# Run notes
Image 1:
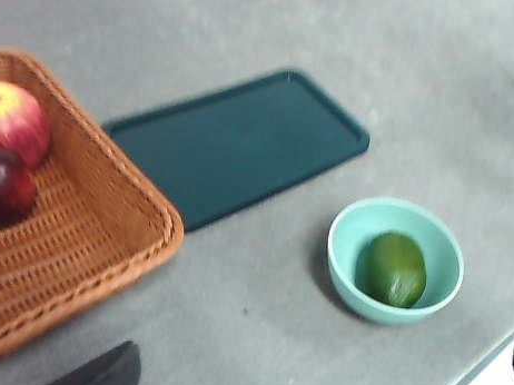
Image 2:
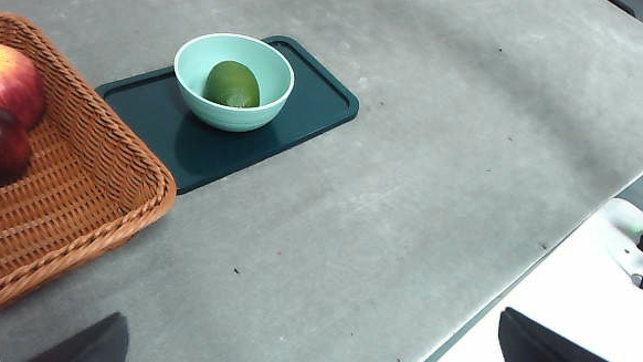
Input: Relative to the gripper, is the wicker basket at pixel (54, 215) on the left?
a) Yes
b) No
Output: a) Yes
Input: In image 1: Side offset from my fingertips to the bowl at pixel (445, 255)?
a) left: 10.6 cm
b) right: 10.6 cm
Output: b) right: 10.6 cm
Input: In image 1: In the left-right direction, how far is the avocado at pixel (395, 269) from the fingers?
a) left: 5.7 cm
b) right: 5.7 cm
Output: b) right: 5.7 cm
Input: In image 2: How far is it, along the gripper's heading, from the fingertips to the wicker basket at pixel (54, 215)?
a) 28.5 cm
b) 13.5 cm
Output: a) 28.5 cm
